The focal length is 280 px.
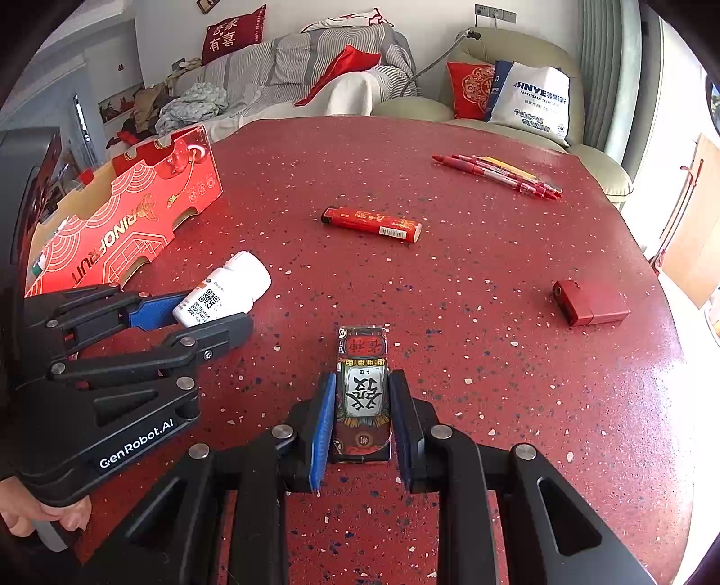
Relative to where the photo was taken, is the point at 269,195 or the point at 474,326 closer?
the point at 474,326

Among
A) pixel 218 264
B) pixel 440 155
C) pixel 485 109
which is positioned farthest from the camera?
pixel 485 109

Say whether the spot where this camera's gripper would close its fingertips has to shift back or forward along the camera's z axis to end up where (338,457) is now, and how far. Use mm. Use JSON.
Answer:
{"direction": "back", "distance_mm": 28}

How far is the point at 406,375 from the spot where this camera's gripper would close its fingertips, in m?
0.021

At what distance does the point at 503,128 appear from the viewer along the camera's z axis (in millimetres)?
745

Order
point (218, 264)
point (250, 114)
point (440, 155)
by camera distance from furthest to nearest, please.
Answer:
point (250, 114) > point (440, 155) > point (218, 264)

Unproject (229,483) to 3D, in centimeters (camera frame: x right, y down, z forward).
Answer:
(-3.7, 4.9, 6.0)

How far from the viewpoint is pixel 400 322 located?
15.3 centimetres

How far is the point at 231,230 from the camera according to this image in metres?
0.224

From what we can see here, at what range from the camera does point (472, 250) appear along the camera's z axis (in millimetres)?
191

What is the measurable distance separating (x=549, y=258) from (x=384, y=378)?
0.171 meters

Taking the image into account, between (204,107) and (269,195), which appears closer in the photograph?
(269,195)

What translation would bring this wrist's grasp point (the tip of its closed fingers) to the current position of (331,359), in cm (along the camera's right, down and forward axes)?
(-1.7, -1.0, 1.1)

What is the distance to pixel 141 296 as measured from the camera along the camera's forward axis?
0.119 meters

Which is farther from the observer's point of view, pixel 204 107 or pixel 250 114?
pixel 204 107

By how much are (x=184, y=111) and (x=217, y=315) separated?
6.739ft

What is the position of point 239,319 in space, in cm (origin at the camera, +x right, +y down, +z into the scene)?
(-6.4, 0.6, 13.5)

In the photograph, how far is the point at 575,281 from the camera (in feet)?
0.504

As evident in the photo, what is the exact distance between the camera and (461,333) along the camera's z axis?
0.146 metres

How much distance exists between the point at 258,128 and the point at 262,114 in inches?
31.67

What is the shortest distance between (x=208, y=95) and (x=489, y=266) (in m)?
2.166

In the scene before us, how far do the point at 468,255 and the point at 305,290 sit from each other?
0.381ft

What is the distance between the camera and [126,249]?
6.72 inches

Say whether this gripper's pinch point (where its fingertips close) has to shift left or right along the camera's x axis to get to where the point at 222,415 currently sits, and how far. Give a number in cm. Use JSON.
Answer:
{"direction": "left", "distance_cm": 7.2}

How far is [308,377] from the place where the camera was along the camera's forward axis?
0.135 metres

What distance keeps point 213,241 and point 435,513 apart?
0.817ft

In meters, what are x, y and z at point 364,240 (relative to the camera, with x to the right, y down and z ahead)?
(0.002, -0.050, 0.201)
